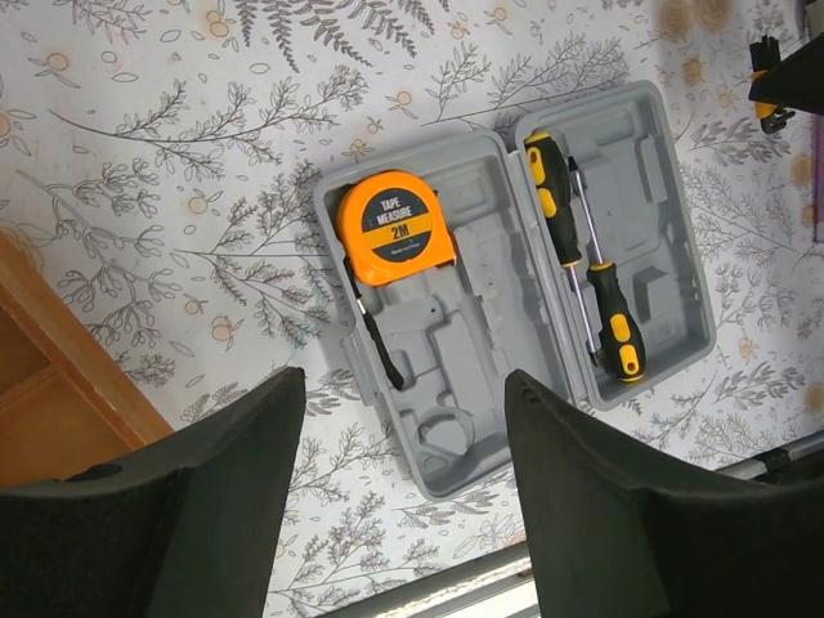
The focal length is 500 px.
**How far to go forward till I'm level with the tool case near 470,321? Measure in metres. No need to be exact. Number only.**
0.11

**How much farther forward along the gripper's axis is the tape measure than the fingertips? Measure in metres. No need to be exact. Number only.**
0.13

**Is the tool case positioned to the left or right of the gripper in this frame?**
right

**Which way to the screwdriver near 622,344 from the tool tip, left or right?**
right

